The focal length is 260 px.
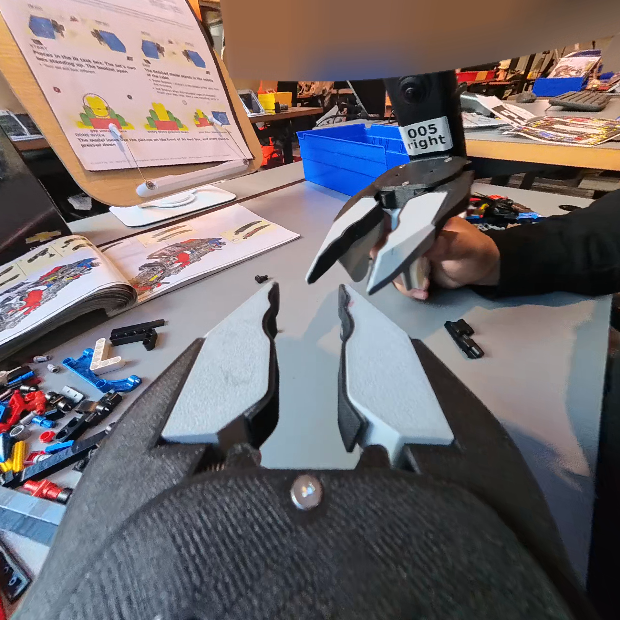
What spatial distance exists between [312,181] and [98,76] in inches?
16.29

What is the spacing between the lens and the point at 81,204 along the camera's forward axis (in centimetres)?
176.3

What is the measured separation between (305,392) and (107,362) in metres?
0.17

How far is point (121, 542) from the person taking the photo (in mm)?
43

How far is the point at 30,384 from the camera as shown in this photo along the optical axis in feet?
0.69

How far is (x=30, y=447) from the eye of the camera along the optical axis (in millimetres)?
177

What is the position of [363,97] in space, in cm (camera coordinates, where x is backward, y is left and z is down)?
(-83.5, -17.2, -68.2)

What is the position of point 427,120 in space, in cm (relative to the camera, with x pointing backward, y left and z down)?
(-20.5, -9.2, -14.9)

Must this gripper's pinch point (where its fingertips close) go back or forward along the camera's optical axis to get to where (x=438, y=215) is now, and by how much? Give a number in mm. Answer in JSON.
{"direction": "forward", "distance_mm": 22}

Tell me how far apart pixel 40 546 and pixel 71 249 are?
33.1cm

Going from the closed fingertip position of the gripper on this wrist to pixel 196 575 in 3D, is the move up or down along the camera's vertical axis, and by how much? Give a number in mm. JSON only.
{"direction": "down", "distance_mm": 56}

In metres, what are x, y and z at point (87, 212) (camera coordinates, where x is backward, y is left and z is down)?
(-1.834, 1.568, -0.684)

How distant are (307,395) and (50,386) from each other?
213 millimetres

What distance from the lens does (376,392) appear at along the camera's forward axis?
0.242 feet

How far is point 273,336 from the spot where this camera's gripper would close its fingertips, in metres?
0.05

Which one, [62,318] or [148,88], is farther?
[148,88]

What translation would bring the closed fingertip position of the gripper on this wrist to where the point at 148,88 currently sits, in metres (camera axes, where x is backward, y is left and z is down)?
(-0.261, 0.256, -0.337)

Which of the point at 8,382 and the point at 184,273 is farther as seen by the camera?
the point at 184,273

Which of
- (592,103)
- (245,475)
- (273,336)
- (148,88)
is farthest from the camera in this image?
(592,103)

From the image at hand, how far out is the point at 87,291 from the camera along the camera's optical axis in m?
0.26

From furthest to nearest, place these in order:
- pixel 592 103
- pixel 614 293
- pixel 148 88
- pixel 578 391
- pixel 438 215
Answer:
pixel 592 103
pixel 148 88
pixel 614 293
pixel 578 391
pixel 438 215

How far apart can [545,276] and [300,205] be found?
40.8 centimetres

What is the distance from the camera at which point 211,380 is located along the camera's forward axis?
7.8cm

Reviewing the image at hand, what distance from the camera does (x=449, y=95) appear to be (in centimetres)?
18.7

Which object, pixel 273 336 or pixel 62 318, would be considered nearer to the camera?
pixel 273 336

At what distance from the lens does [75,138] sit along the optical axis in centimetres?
35.1

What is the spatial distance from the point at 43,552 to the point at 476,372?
0.29 meters
